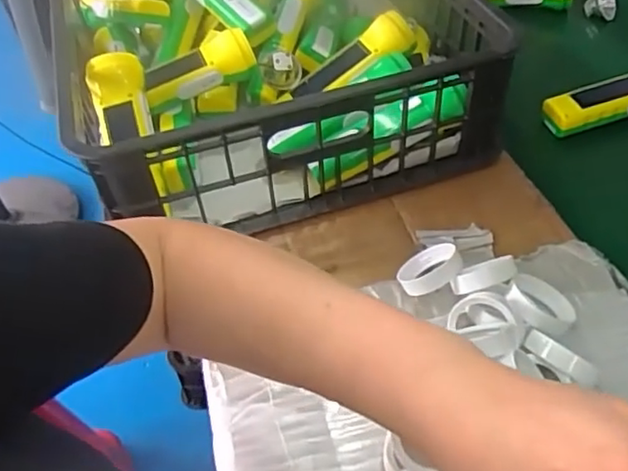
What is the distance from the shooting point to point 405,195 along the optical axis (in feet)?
1.900

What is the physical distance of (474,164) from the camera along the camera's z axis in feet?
2.012

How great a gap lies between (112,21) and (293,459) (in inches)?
21.97

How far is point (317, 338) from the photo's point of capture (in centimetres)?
30.2

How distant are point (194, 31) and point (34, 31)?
1.293 metres

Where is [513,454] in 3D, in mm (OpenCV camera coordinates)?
(73, 80, 228)

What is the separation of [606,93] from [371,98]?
30.9 cm

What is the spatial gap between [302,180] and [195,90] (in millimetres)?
141

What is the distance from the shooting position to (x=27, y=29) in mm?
1791

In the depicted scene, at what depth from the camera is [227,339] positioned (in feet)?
1.084

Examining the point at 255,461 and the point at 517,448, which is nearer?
the point at 517,448

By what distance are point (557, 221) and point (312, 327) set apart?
13.85 inches

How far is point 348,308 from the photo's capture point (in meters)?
0.305

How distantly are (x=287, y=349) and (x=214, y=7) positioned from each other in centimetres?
45.5

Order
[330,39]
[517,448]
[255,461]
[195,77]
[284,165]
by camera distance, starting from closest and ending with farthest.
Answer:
[517,448], [255,461], [284,165], [195,77], [330,39]

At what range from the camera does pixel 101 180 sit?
476mm

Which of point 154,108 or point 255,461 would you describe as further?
point 154,108

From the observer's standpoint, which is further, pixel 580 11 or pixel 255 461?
pixel 580 11

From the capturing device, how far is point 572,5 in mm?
788

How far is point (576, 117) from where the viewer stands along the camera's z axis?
2.035 ft

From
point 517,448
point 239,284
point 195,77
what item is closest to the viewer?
point 517,448

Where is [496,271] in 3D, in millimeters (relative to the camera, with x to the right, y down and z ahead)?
(142, 27, 477)

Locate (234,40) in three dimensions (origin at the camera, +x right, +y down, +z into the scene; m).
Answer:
(-0.078, -0.190, 0.581)
